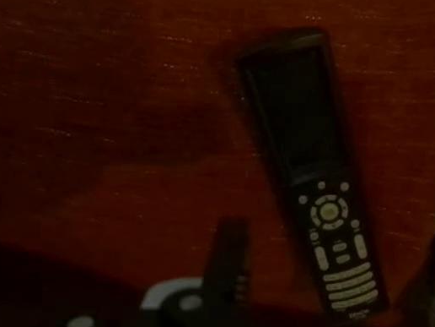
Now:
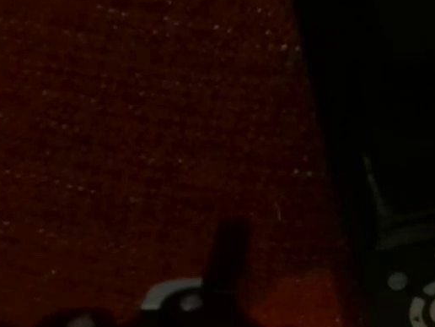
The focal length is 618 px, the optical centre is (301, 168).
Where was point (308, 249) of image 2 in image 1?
[264, 191]
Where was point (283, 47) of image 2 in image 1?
[243, 98]
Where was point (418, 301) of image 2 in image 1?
[313, 208]
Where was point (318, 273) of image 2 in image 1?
[270, 202]
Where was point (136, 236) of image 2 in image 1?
[181, 193]
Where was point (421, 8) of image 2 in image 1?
[293, 83]
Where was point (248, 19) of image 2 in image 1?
[226, 86]
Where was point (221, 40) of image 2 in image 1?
[214, 98]
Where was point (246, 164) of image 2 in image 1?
[231, 153]
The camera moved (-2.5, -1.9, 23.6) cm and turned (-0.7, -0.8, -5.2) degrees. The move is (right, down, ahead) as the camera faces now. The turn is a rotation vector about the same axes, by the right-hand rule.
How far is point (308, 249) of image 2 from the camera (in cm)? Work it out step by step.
In image 1: (264, 191)
Lens distortion: small
With the camera's turn undone = (264, 191) rotated by (0.7, 0.8, 5.2) degrees = (271, 180)
Shift in y = 180 - 249 = -69 px
Pixels from centre = 180 - 168 = 12 px
Depth = (focal length × move down - pixels from centre × move ahead) / shift = (618 × (-1.9) - 12 × 23.6) / (-69) = (-1174.2 - 283.2) / (-69) = -1457.4 / (-69) = 21.1 cm
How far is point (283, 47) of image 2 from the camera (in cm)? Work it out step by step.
In image 1: (243, 98)
Lens distortion: small
With the camera's turn undone = (243, 98) rotated by (0.7, 0.8, 5.2) degrees = (259, 86)
Shift in y = 86 - 47 = 39 px
Pixels from centre = 86 - 168 = -82 px
Depth = (focal length × move down - pixels from centre × move ahead) / shift = (618 × (-1.9) - (-82) × 23.6) / 39 = (-1174.2 - (-1935.2)) / 39 = 761 / 39 = 19.5 cm
